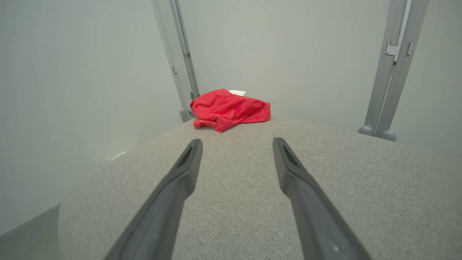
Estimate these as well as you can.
Side to side, the width of the red cloth is about 175 mm.
Looking through the camera, the red cloth is about 476 mm away.
